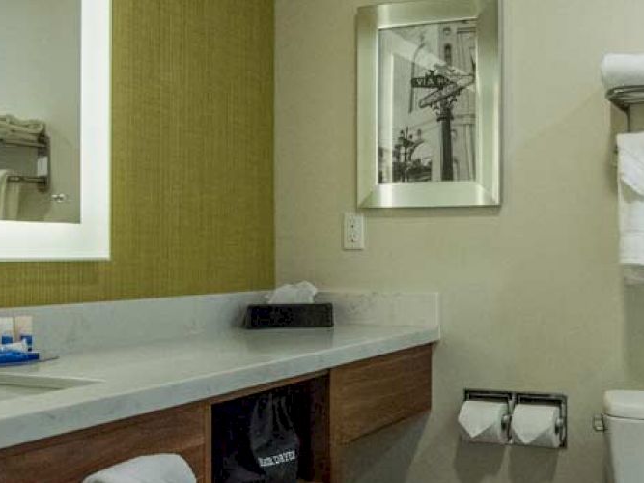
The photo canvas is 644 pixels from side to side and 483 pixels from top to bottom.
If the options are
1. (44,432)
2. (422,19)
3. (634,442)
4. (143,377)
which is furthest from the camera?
(422,19)

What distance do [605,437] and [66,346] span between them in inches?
43.8

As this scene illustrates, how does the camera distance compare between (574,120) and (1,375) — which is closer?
(1,375)

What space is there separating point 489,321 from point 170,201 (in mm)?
800

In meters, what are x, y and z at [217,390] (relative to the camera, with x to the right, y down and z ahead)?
(-0.15, 0.23, 1.50)

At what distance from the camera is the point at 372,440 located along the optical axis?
240cm

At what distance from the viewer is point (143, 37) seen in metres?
2.12

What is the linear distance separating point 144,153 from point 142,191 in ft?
0.28

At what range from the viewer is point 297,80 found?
2.54m

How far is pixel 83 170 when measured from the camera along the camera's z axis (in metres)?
2.00

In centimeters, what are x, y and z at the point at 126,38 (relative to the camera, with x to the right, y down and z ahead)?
(-40, -43, 208)

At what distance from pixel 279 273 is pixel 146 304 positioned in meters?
0.53

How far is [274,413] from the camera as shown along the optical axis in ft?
5.76

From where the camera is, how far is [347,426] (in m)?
1.88

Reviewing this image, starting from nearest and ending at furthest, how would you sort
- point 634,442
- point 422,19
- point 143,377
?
point 143,377 → point 634,442 → point 422,19

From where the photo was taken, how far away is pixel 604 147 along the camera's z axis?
208 cm

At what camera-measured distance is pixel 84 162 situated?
2.00m

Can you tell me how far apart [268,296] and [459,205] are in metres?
0.58

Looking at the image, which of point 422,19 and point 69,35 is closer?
point 69,35

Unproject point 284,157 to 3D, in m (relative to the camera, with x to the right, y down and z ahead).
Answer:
(-0.09, -0.23, 2.56)

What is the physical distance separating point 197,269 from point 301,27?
728 millimetres

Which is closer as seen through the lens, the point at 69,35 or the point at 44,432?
the point at 44,432

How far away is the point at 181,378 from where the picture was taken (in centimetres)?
145
